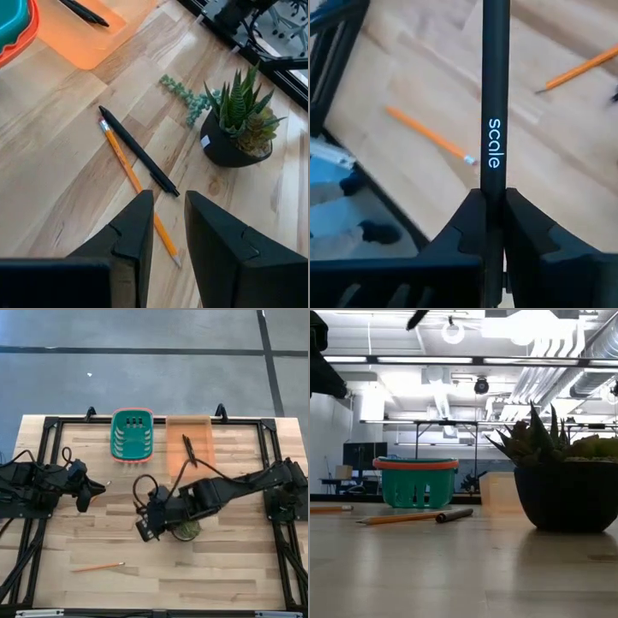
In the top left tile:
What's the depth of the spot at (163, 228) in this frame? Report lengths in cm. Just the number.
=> 30.7
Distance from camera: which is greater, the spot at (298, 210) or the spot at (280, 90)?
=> spot at (280, 90)
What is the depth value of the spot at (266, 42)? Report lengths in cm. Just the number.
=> 78.5
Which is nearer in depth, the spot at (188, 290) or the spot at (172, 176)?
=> spot at (188, 290)
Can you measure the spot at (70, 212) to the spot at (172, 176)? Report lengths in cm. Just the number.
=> 14.2
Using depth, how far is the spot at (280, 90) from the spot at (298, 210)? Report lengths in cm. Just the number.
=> 33.7
